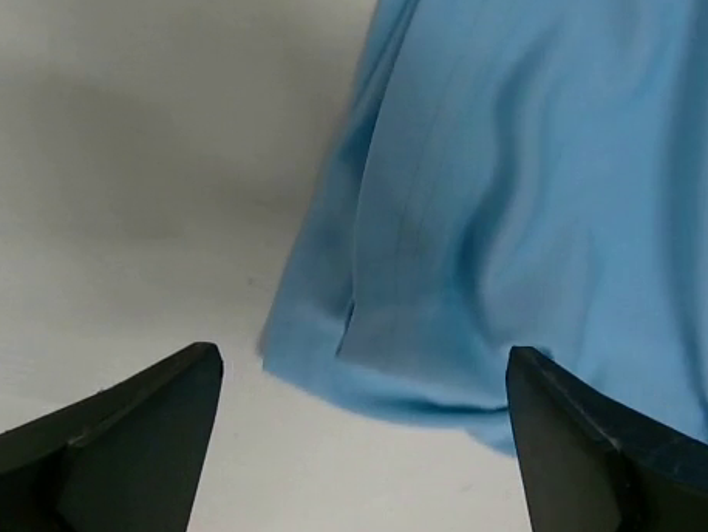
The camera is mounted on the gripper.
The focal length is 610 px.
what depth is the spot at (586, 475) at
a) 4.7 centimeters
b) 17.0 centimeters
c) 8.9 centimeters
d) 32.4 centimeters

c

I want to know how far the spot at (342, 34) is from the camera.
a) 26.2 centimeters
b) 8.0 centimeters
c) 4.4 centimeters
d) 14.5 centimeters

d

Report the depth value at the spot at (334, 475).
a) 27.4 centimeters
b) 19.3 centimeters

a

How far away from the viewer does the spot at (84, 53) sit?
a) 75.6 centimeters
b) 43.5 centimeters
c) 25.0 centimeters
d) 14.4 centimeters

d

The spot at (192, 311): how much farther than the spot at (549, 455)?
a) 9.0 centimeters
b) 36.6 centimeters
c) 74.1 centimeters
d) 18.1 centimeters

a

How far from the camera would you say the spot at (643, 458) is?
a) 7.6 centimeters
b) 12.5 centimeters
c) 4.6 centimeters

a

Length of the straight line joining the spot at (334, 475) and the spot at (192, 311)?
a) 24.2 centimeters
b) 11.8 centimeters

b

